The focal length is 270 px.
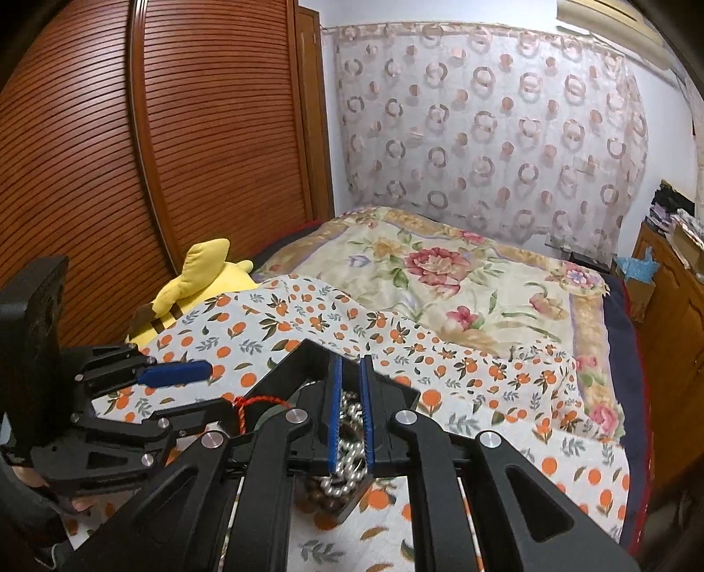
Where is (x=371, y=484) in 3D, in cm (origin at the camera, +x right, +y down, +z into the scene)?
(1.8, 16.2, 19.4)

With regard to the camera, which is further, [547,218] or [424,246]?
[547,218]

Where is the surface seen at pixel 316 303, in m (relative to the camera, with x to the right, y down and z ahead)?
(-0.086, 0.015, 0.685)

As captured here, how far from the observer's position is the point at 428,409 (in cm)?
25.7

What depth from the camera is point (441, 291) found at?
862 millimetres

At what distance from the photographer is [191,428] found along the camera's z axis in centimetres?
12.6

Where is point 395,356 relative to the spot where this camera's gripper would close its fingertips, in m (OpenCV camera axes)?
(0.109, 0.107, 0.512)

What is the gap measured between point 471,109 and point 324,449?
1.941 meters

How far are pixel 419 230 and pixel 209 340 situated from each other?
3.537ft

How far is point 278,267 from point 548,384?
88.7 cm

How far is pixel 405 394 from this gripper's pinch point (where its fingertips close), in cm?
10.9

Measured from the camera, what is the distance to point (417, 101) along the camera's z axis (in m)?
1.459

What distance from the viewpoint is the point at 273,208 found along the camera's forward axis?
107.8 centimetres

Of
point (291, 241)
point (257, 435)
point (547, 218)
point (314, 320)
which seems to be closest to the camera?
point (257, 435)

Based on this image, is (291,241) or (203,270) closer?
(203,270)

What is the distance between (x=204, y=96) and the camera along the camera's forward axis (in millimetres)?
610

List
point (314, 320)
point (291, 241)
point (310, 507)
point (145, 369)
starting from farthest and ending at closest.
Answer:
point (291, 241) > point (314, 320) > point (310, 507) > point (145, 369)

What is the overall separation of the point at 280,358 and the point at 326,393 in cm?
24.9

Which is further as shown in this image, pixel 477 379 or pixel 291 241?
pixel 291 241

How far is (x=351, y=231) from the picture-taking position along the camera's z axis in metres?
1.150

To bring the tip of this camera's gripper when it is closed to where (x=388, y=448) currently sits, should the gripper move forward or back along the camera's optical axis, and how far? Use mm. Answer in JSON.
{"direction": "back", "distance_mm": 60}

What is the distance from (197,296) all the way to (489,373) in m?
0.711

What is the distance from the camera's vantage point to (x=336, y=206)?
7.582 ft

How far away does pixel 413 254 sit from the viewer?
1.069 m

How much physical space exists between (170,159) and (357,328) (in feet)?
2.473

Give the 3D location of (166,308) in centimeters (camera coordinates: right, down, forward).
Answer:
(-41.3, 2.6, 51.1)

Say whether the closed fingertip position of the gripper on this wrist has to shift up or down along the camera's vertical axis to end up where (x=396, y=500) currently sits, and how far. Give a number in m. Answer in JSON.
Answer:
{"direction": "down", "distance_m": 0.140}
